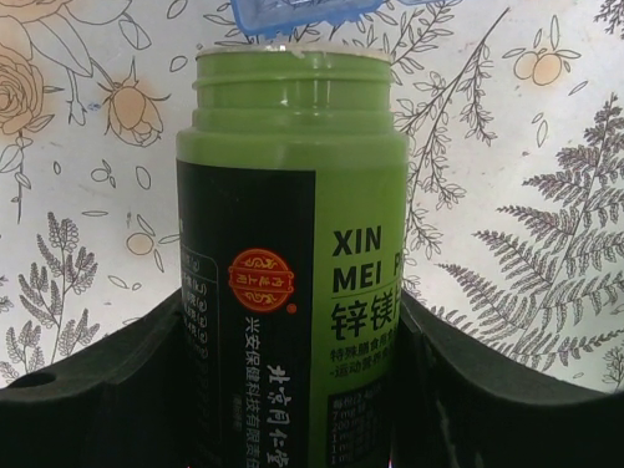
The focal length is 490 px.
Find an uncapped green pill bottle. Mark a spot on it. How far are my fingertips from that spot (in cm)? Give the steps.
Where the fingertips would meet: pixel (292, 286), depth ≈ 14.9 cm
Uncapped green pill bottle: pixel (290, 280), depth ≈ 8.7 cm
Ahead = object depth - fingertip depth = 8.7 - 14.9 = -6.2 cm
Right of the fingertips ≈ 0.0 cm
Down from the fingertips ≈ -0.9 cm
Distance = √(ahead² + right² + down²) = √((-6.2)² + 0.0² + (-0.9)²) = 6.3 cm
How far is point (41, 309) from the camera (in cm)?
18.3
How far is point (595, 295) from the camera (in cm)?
20.6
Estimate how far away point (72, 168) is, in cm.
15.8
